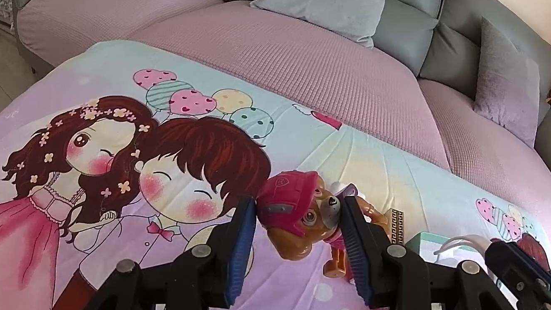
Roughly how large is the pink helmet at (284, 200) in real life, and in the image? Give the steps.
Real size ≈ 2.7 cm
Endpoints: (278, 227), (292, 171)
Apparent size = √((292 - 278)² + (227 - 171)²) = 58 px
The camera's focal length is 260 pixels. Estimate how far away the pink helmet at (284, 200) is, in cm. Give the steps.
Distance = focal length × real size / apparent size = 260 × 2.7 / 58 = 12.1 cm
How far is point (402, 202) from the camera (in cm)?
31.3
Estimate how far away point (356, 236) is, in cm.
9.0
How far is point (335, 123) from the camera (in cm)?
40.2
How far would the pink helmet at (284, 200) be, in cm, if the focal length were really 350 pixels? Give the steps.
Distance = focal length × real size / apparent size = 350 × 2.7 / 58 = 16.3 cm
